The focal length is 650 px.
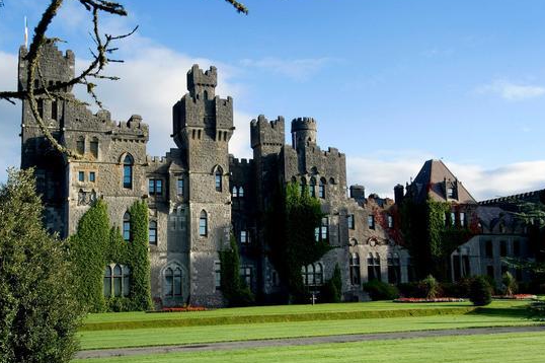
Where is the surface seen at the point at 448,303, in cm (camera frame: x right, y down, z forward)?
(1097, 762, 4037)

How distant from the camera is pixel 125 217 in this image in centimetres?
4321

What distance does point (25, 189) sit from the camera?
13.2m

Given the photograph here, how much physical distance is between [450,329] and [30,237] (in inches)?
715

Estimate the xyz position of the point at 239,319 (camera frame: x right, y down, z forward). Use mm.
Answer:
(-1581, 6643, 31083)

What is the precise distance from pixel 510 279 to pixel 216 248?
21901mm

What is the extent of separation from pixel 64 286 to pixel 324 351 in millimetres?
9089

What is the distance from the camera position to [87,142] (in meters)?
43.0

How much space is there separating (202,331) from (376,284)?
2583 cm

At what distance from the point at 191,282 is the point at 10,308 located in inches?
1294

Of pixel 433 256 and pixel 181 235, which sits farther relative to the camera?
pixel 433 256

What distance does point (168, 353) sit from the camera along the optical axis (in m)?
19.5

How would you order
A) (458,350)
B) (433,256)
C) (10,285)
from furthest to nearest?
(433,256)
(458,350)
(10,285)

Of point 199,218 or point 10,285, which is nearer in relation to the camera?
point 10,285

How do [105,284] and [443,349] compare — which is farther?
[105,284]

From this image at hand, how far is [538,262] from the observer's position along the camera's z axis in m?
9.72

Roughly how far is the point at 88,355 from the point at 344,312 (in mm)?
15729

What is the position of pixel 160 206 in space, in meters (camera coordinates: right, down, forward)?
(-7.86, 1.74, 45.60)

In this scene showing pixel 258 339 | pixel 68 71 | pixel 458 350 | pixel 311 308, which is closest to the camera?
pixel 458 350

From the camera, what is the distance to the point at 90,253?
41.2 m

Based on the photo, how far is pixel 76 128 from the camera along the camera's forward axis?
42763 mm

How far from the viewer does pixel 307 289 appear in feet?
157

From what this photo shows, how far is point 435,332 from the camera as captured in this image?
24620mm
